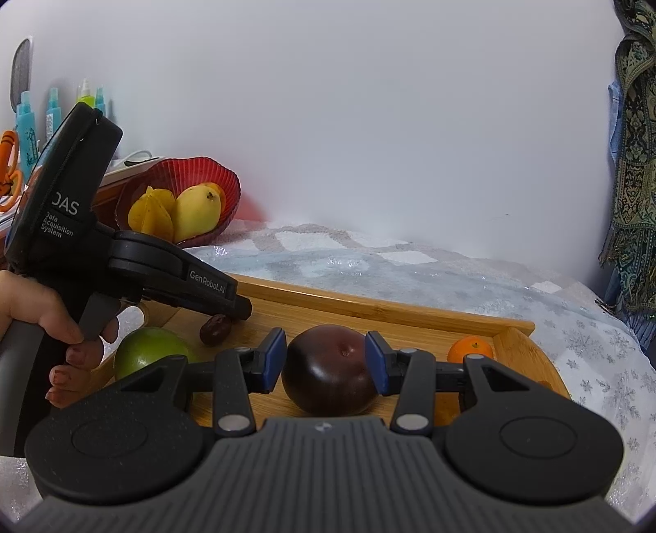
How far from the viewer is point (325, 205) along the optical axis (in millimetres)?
572

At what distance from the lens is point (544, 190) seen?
0.45 meters

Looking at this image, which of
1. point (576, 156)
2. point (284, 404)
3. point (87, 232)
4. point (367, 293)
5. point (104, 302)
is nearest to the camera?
point (87, 232)

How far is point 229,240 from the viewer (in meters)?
0.48

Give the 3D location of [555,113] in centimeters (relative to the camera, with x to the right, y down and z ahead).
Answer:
(41.3, -26.3, 38.3)

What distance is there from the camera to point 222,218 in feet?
1.47

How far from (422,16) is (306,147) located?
330 millimetres

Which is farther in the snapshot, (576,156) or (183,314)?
(576,156)

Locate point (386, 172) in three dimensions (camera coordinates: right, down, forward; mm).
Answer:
(109, -155, 519)

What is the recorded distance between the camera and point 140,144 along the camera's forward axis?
606 mm

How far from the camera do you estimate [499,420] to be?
0.169 ft

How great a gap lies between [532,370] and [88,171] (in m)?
0.32

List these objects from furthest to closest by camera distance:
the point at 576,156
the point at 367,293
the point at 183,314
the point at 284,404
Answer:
1. the point at 576,156
2. the point at 367,293
3. the point at 183,314
4. the point at 284,404

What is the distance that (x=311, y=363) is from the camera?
173mm

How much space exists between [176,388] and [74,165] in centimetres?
12.3

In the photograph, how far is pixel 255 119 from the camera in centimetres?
52.9

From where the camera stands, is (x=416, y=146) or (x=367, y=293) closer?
(x=367, y=293)

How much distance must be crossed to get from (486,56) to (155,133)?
70.0 centimetres

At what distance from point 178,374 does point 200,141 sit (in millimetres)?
610

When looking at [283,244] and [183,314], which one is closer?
[183,314]

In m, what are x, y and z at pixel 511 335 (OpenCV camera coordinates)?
(0.169, 0.068, 0.233)

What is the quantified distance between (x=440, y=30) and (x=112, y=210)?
64.9 cm

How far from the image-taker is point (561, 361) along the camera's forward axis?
23.0 cm
